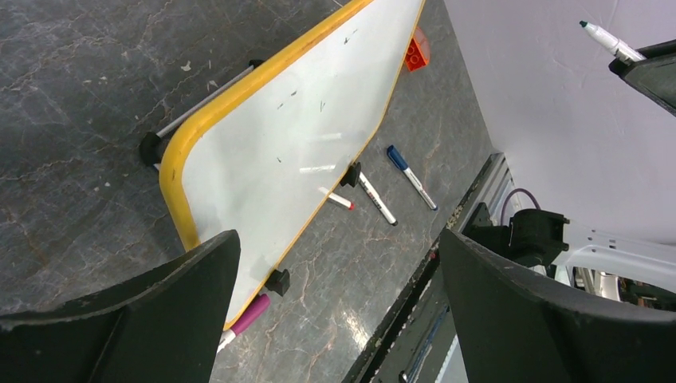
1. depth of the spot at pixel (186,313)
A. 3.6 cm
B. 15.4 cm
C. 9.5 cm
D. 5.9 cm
C. 9.5 cm
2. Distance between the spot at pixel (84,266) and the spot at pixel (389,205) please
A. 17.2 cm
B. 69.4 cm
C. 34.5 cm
C. 34.5 cm
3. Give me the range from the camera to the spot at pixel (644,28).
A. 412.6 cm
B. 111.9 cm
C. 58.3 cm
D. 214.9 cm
C. 58.3 cm
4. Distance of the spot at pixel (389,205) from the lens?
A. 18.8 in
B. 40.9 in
A. 18.8 in
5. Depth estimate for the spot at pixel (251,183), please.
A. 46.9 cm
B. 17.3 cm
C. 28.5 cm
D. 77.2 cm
B. 17.3 cm
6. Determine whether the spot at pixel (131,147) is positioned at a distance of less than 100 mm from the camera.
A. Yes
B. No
B. No
